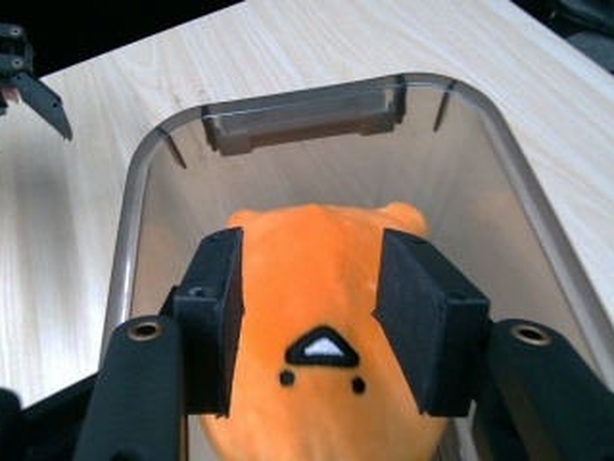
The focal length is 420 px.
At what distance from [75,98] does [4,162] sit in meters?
0.093

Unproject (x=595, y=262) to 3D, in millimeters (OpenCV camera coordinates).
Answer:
(187, 21, 287)

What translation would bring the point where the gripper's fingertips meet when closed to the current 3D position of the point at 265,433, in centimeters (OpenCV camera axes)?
(-1.4, 6.7, 3.7)

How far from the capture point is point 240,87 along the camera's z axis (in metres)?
0.396

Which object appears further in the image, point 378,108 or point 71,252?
point 71,252

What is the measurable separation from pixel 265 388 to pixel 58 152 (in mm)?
333

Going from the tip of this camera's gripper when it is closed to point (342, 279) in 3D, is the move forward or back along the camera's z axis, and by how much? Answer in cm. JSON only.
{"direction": "forward", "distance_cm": 6.1}

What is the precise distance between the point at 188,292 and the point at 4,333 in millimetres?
297

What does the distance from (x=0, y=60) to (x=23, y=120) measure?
19.6 centimetres

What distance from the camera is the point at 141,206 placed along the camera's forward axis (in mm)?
172

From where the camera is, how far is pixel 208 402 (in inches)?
2.97

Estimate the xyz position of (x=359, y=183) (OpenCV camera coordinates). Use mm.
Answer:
(30, -28, 251)

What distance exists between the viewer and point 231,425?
15.4 cm

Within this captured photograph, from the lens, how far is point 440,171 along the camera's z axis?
22.4 centimetres

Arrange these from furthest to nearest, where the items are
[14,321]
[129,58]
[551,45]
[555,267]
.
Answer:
[129,58]
[551,45]
[14,321]
[555,267]

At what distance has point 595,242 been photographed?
29.4 centimetres

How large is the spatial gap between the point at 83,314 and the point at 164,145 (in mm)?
167

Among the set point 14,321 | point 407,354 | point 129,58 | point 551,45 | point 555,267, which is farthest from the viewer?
point 129,58

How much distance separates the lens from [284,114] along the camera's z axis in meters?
0.204

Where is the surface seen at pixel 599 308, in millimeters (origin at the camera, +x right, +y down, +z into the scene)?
(93, 25, 141)

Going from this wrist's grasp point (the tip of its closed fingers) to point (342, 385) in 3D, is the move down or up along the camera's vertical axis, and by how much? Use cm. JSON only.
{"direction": "down", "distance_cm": 4.9}

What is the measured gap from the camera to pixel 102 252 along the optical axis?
31.2cm

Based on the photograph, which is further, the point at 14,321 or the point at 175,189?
the point at 14,321

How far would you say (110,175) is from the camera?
13.82 inches

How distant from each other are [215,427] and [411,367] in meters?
0.102

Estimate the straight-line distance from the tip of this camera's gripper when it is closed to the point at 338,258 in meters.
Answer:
0.069

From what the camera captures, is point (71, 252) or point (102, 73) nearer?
point (71, 252)
